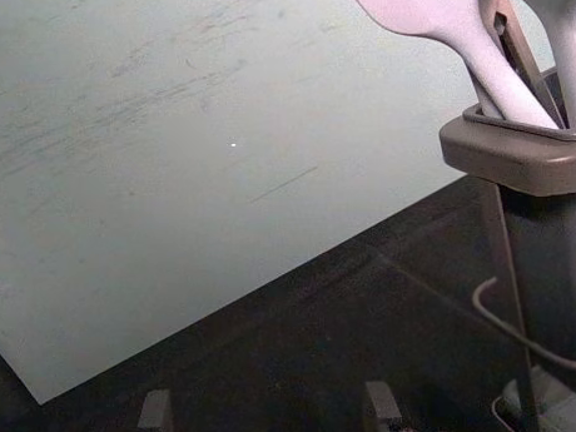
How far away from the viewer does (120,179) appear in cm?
66.0

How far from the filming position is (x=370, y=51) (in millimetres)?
747

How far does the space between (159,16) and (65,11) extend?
113 millimetres

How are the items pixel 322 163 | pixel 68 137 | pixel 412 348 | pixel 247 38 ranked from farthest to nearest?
pixel 322 163
pixel 247 38
pixel 68 137
pixel 412 348

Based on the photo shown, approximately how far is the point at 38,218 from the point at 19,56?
207 mm

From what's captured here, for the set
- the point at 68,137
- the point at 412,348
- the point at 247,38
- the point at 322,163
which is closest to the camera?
the point at 412,348

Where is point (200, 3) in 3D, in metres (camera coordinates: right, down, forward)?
(-0.113, -0.277, 0.628)

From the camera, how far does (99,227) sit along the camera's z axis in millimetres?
670

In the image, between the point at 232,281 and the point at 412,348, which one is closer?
the point at 412,348

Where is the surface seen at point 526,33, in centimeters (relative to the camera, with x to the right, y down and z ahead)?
(39.5, -30.4, 84.3)

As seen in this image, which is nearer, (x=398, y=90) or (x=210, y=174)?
(x=210, y=174)

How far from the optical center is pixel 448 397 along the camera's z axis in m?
0.33

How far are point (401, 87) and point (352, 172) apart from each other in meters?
0.15

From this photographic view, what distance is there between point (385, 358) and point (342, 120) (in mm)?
480

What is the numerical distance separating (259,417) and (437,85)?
64.3cm

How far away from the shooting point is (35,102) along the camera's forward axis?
1.925ft

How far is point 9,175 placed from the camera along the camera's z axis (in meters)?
0.60

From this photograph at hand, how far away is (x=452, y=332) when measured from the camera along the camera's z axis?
1.187ft

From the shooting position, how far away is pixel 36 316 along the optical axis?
675 millimetres

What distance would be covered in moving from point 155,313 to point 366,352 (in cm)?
46.6

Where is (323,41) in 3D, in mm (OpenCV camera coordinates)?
(51, -251, 713)

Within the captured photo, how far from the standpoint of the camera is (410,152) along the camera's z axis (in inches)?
32.92

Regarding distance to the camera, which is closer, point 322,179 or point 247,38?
point 247,38
